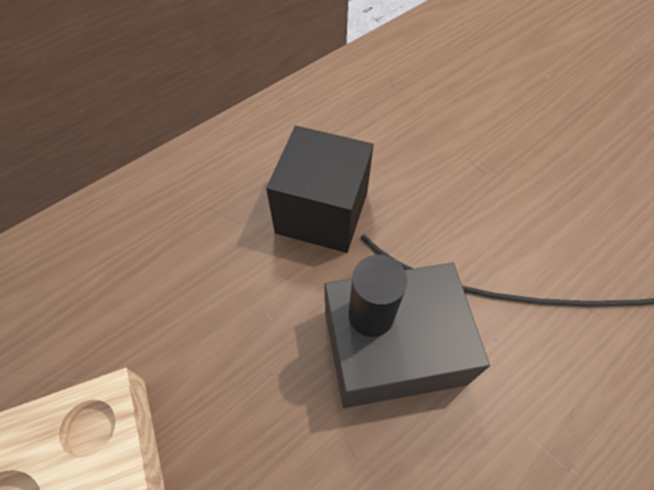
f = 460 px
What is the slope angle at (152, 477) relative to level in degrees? About 90°.
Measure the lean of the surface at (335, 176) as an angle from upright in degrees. About 90°.
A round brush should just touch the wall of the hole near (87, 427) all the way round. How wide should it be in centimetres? About 2 centimetres.
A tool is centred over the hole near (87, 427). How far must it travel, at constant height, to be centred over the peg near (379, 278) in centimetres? About 13 centimetres.
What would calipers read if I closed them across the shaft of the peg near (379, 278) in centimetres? About 2 centimetres.
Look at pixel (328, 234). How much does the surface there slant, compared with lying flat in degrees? About 90°.
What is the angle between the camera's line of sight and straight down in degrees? About 30°.
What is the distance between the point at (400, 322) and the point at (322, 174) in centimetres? About 8 centimetres.
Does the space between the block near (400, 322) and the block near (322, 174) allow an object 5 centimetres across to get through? Nope.
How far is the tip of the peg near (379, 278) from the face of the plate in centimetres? About 4 centimetres.
